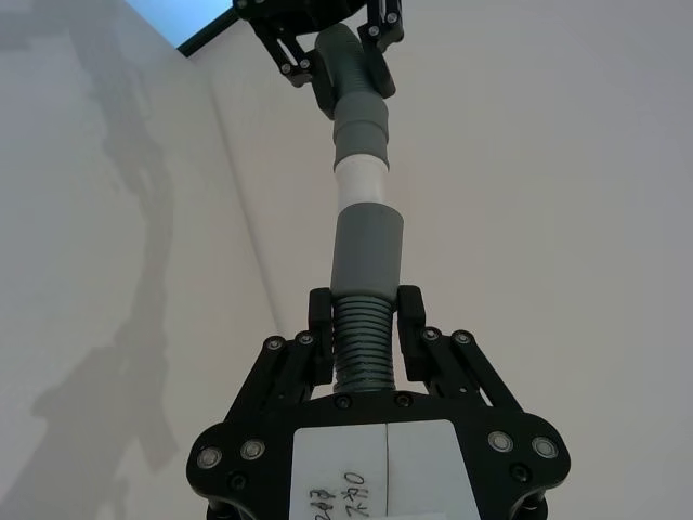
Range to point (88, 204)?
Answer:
About 36.2cm.
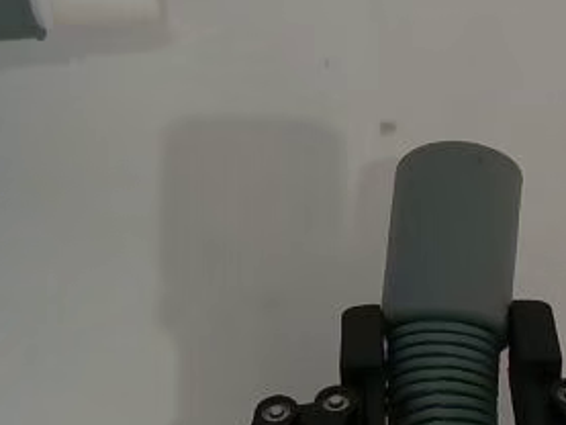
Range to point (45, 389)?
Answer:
About 18.0cm.
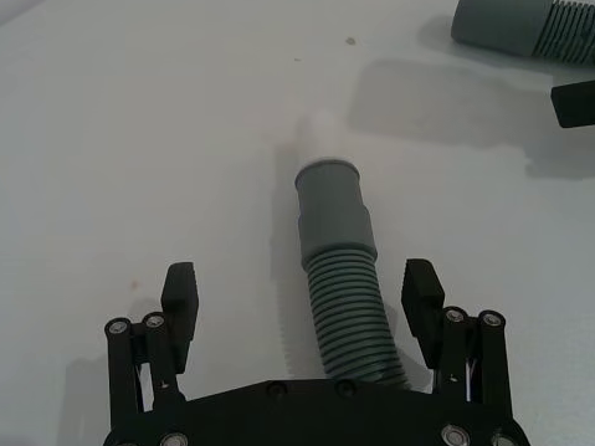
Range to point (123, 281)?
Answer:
About 20.4cm.
